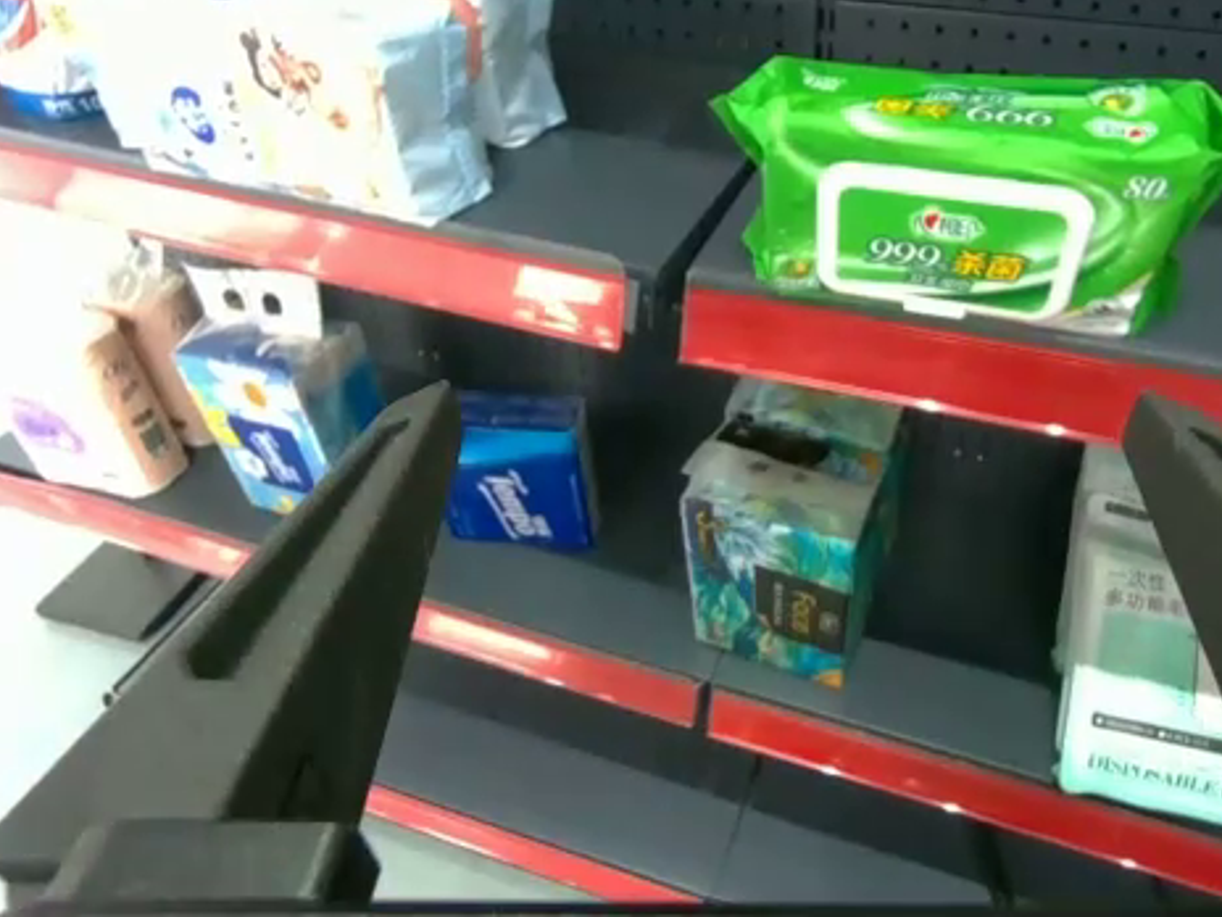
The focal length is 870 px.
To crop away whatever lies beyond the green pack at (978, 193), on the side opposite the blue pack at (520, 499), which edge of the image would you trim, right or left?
Right
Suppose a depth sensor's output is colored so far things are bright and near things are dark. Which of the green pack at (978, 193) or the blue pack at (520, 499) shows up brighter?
The blue pack
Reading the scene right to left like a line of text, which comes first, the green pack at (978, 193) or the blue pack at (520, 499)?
The green pack
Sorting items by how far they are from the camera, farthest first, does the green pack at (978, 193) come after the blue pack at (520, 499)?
Yes
